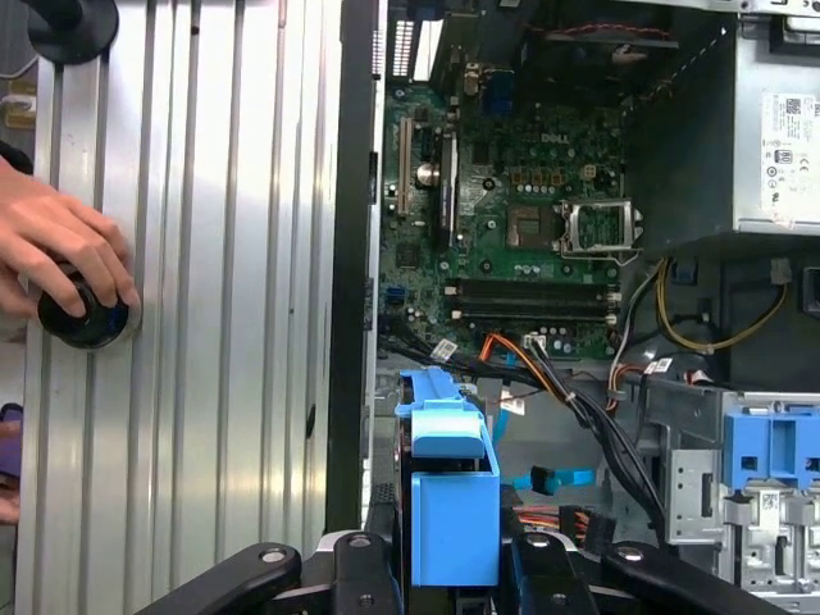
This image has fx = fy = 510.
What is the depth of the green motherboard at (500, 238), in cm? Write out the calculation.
Real size ≈ 19.7 cm
Edge pixels: (496, 329), (506, 114)
Apparent size = sqrt((506 - 496)^2 + (329 - 114)^2) = 215 px
Depth = focal length * real size / apparent size = 510 * 19.7 / 215 = 46.7 cm
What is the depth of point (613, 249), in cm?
44.8
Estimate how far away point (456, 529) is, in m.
0.12
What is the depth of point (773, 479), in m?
0.32
